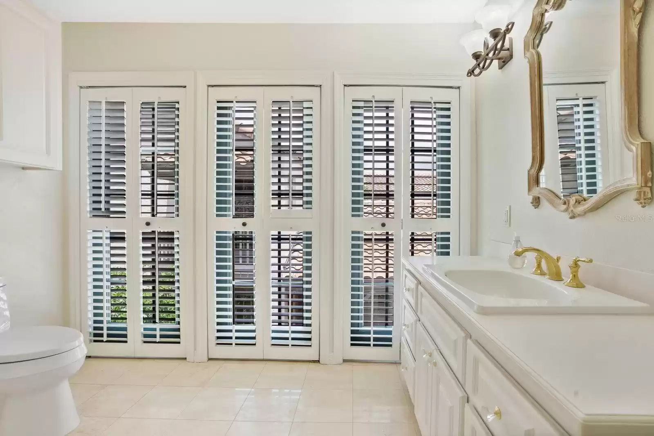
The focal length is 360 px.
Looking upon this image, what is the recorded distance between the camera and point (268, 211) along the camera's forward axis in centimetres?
249

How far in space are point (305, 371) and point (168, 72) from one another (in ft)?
7.25

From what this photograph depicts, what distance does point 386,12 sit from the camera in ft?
7.49

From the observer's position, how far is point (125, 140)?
2.50 metres

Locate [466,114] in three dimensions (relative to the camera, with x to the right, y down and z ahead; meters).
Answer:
(0.93, -0.69, 2.43)

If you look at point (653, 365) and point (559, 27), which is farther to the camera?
point (559, 27)

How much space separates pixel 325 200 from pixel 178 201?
102 centimetres

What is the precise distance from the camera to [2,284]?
1.88 metres

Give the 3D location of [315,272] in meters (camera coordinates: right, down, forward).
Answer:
(-0.08, 0.38, 2.49)

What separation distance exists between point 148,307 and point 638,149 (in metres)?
2.74

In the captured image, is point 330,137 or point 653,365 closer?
point 653,365

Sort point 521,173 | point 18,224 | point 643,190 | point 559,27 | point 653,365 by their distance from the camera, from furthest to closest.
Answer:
1. point 18,224
2. point 521,173
3. point 559,27
4. point 643,190
5. point 653,365

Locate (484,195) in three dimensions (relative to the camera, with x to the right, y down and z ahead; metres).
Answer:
(1.01, -0.14, 2.33)

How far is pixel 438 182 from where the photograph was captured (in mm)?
2465

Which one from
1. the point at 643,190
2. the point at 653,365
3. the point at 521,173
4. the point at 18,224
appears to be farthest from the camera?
the point at 18,224

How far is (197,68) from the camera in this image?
249 centimetres

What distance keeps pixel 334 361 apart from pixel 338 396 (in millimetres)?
407

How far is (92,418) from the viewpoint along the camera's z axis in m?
1.87

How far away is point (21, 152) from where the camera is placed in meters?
1.88

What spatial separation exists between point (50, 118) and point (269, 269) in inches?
61.0

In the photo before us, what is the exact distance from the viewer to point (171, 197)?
2510 mm

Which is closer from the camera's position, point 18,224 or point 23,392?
point 23,392

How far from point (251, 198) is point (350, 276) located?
0.87m
